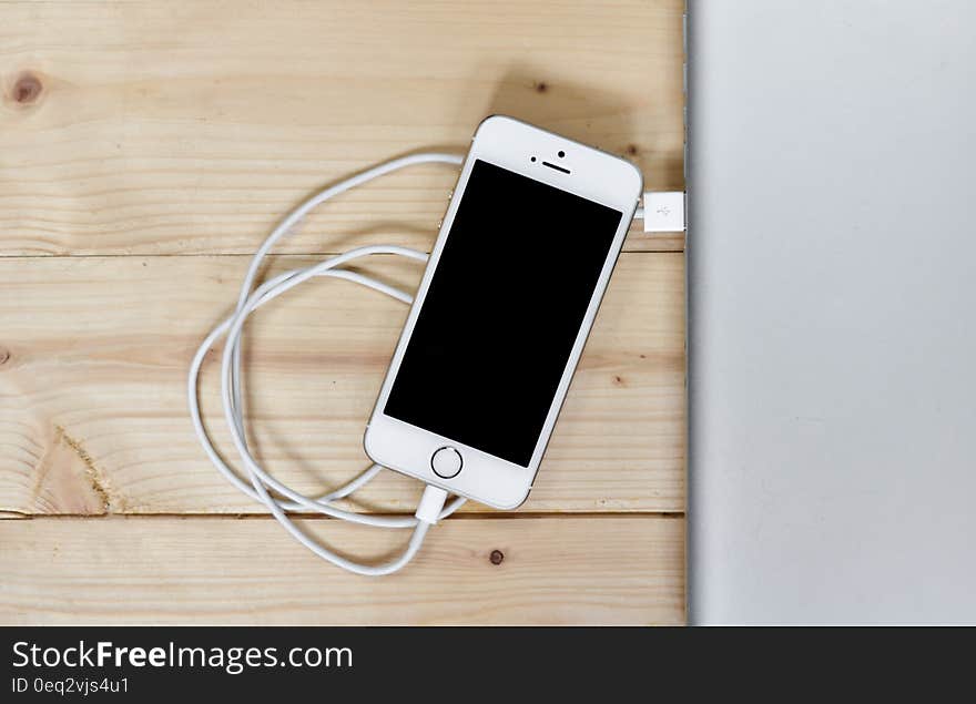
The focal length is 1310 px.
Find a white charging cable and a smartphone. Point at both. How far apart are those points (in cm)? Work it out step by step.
White charging cable: at (233, 385), depth ≈ 45.5 cm
Smartphone: at (504, 312), depth ≈ 43.6 cm
Difference in the image plane ≈ 9.7 cm
Depth difference = 45.5 − 43.6 = 1.9 cm
Distance = √(difference in the image plane² + depth difference²) = √(9.7² + 1.9²) = 9.9 cm
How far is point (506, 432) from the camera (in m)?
0.44
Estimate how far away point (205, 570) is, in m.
0.46
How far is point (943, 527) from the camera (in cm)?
41.2
